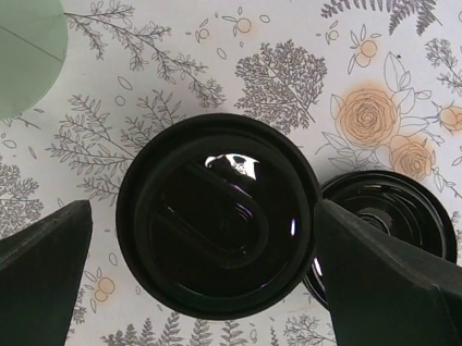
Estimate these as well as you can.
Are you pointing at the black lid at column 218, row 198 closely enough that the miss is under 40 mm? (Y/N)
Y
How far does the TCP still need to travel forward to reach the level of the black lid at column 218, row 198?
1.5 cm
